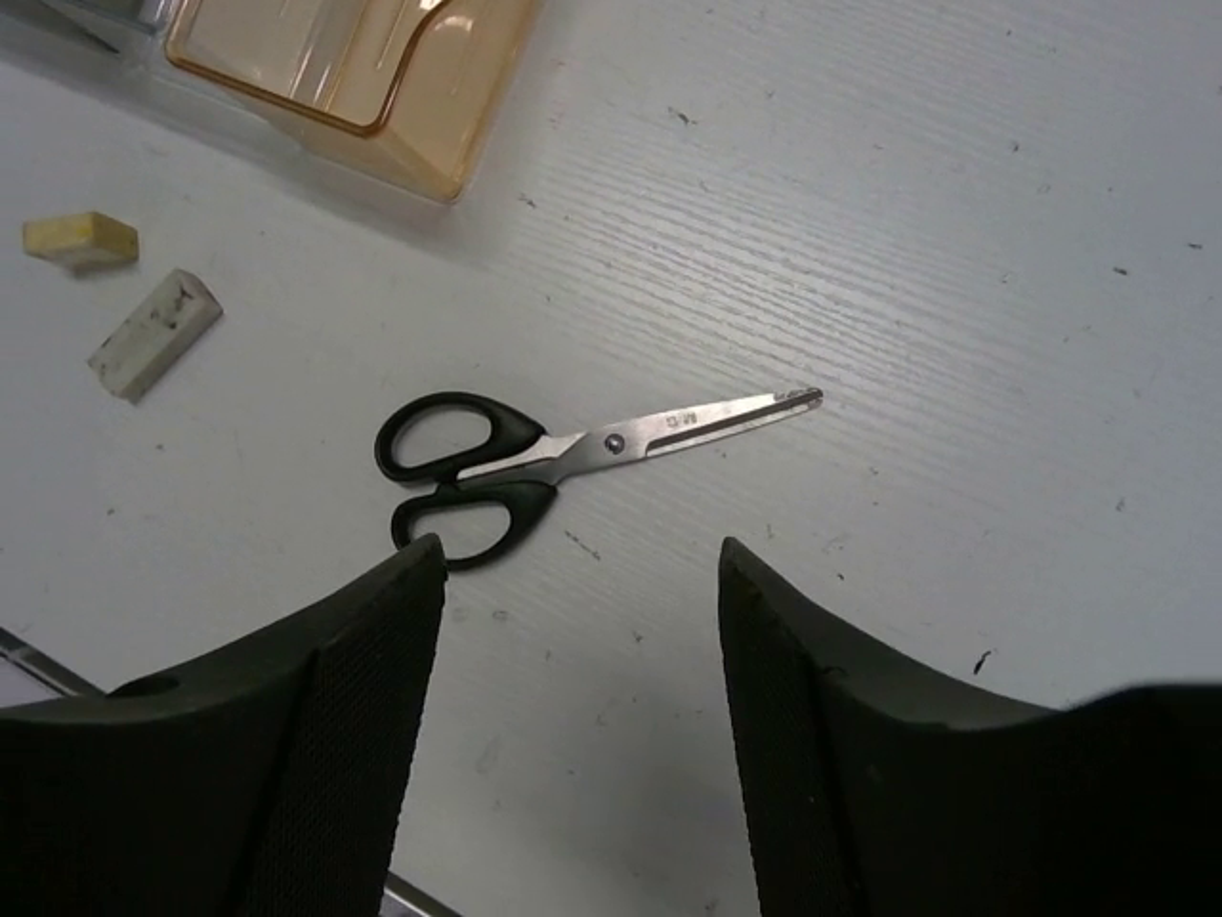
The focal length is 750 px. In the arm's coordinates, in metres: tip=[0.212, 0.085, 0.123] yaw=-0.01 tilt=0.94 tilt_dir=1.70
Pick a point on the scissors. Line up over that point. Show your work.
Scissors: pixel (510, 472)
Where the gripper would land: (655, 531)
Offset right in the image: about -0.051 m
Offset up in the image: about 0.020 m
Image right, in the arm's axes = (cos(yaw), sin(yaw)) = (cos(-0.01), sin(-0.01)) = (1.000, -0.010)
Image up, in the arm's axes = (-sin(yaw), cos(yaw)) = (0.010, 1.000)
Move = offset right * image right + offset up * image up = -0.051 * (1.000, -0.010) + 0.020 * (0.010, 1.000) = (-0.051, 0.021) m
Goal = tip + move = (0.212, 0.085) + (-0.051, 0.021) = (0.161, 0.106) m
Distance to move = sqrt((-0.051)^2 + 0.021^2) = 0.055 m
Lined up before moving (within 0.02 m)? 0.055 >= 0.02, so no
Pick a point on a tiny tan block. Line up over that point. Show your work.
Tiny tan block: pixel (83, 239)
Where the gripper would land: (655, 531)
Offset right in the image: about -0.217 m
Offset up in the image: about 0.109 m
Image right, in the arm's axes = (cos(yaw), sin(yaw)) = (cos(-0.01), sin(-0.01)) = (1.000, -0.010)
Image up, in the arm's axes = (-sin(yaw), cos(yaw)) = (0.010, 1.000)
Move = offset right * image right + offset up * image up = -0.217 * (1.000, -0.010) + 0.109 * (0.010, 1.000) = (-0.216, 0.111) m
Goal = tip + move = (0.212, 0.085) + (-0.216, 0.111) = (-0.004, 0.196) m
Distance to move = sqrt((-0.216)^2 + 0.111^2) = 0.243 m
Lined up before moving (within 0.02 m)? 0.243 >= 0.02, so no
